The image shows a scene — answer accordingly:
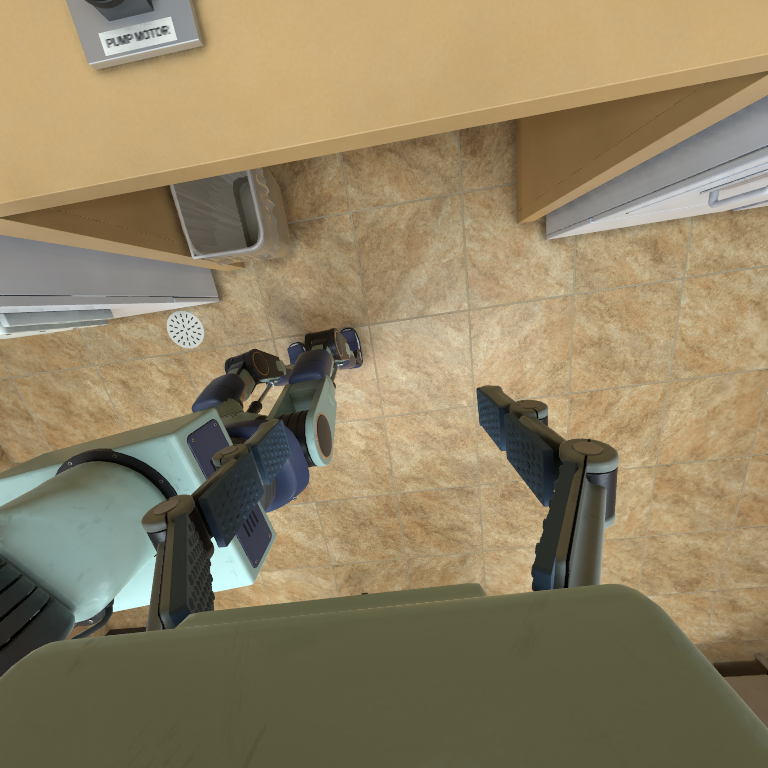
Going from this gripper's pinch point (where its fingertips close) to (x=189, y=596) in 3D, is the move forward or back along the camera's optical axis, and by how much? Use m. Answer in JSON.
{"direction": "back", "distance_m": 0.098}

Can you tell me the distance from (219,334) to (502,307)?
1.308 m

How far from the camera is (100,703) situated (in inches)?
1.38

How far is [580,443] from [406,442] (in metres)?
1.407

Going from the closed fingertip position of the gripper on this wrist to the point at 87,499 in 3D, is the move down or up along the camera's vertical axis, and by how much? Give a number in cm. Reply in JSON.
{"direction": "down", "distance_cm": 8.2}

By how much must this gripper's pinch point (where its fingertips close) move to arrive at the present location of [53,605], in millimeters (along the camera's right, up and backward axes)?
(-261, -151, -58)

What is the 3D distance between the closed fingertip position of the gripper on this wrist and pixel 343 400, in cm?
126.4

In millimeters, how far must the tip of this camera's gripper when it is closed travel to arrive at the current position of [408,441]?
1337

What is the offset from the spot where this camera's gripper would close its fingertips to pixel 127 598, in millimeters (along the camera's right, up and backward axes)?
(-332, -254, -202)

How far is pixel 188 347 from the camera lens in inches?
53.37

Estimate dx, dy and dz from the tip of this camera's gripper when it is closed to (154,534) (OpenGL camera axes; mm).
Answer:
(-77, -26, 70)

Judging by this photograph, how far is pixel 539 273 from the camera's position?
48.11 inches

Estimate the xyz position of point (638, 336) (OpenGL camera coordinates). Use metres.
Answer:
(1.153, 0.215, -1.288)

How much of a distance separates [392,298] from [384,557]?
148.3 cm

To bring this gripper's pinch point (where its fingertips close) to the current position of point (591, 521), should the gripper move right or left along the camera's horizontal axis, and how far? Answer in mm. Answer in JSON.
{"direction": "right", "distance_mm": 57}

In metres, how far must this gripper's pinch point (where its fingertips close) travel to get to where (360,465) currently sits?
1.418

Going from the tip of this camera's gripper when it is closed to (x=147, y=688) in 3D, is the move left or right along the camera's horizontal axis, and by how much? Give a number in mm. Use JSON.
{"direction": "left", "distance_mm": 27}

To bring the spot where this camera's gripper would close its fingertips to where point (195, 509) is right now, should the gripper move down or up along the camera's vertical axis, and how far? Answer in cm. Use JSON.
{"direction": "down", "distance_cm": 2.2}

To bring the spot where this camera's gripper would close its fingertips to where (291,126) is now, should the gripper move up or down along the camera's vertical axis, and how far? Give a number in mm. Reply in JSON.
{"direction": "up", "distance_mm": 375}

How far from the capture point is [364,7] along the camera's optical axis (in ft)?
1.143
